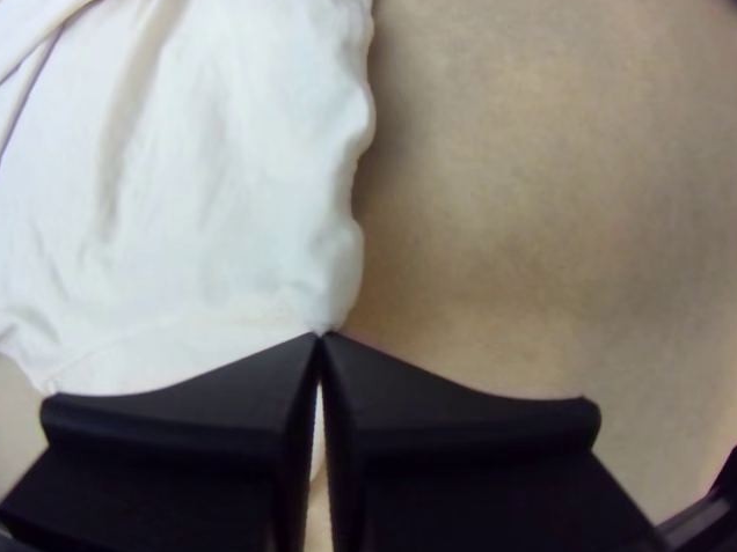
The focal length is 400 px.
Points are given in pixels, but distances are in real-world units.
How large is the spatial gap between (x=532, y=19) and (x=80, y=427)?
0.173 metres

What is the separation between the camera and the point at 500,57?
0.409 feet

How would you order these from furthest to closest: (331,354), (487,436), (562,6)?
(562,6) → (331,354) → (487,436)

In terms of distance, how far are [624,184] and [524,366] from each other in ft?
0.248

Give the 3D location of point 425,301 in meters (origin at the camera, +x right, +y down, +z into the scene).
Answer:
(0.020, 0.009, 0.141)

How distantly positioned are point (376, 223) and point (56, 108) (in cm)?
20.9

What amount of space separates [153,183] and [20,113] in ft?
0.526

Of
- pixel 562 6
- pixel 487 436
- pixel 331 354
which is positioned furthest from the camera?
pixel 562 6

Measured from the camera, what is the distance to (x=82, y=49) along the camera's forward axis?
16.2cm

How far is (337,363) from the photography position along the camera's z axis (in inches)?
2.97

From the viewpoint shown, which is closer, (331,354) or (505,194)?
(331,354)

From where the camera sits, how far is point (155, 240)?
161 millimetres

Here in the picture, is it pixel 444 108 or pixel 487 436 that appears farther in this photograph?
pixel 444 108

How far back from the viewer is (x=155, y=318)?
0.541 feet

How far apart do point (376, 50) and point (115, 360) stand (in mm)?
191

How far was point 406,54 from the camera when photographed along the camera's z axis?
0.131 m

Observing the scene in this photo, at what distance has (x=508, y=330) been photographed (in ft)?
0.446

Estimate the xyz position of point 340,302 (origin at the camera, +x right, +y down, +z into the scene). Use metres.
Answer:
(-0.009, 0.008, 0.122)

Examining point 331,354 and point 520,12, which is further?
point 520,12

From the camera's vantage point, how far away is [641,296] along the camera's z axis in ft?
0.408

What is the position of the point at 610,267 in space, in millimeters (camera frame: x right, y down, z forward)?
(88, -1, 126)

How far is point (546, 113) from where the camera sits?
124 millimetres

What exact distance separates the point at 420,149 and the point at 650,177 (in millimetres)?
91
